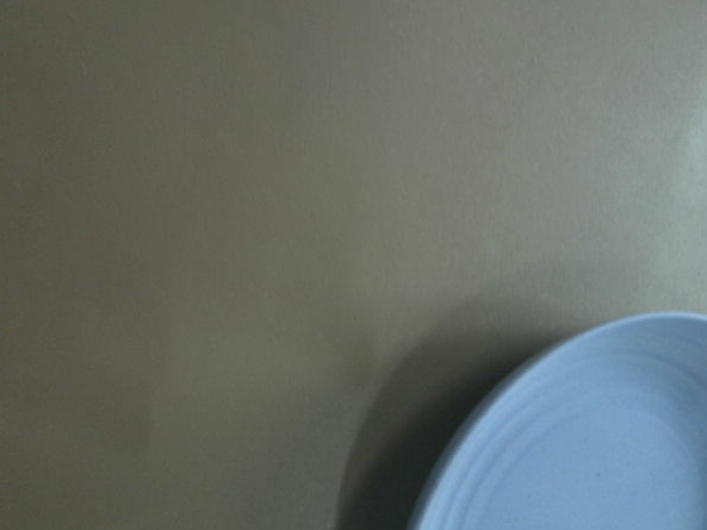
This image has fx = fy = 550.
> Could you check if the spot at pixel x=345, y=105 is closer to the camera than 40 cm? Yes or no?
yes
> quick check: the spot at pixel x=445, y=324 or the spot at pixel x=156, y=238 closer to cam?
spot at pixel x=156, y=238
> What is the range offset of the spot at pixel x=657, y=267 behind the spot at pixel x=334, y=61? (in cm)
5.3
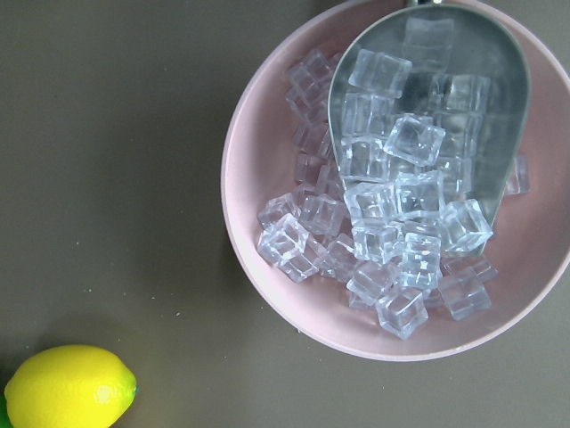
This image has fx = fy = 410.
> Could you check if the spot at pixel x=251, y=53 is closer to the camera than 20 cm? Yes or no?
no
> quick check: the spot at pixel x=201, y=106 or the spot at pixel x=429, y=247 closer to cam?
spot at pixel x=429, y=247
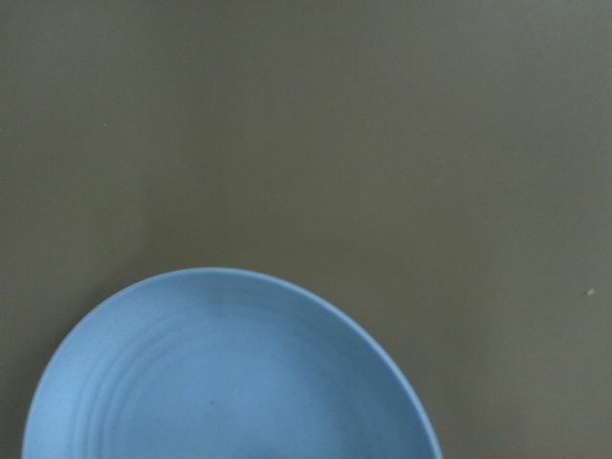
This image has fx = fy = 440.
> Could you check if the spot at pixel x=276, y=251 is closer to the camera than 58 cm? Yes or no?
yes
